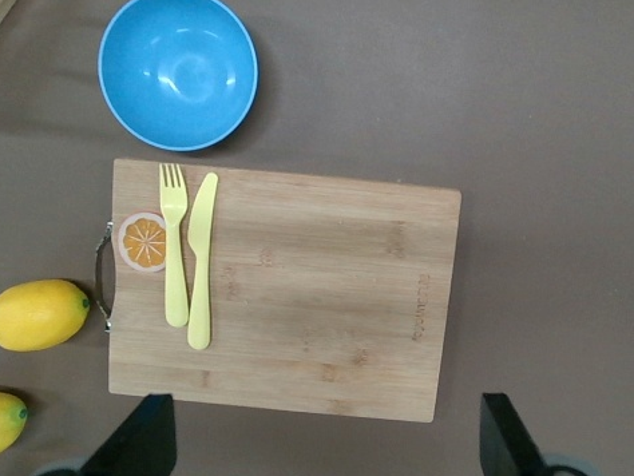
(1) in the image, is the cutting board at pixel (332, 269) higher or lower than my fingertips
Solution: higher
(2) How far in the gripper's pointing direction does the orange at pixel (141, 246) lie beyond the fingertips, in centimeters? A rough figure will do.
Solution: 33 cm
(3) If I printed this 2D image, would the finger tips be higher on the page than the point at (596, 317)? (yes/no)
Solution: no
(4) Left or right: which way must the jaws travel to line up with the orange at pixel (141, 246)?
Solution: left
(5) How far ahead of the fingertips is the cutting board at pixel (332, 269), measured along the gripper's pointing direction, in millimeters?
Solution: 332 mm
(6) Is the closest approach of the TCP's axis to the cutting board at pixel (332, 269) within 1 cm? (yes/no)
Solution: no
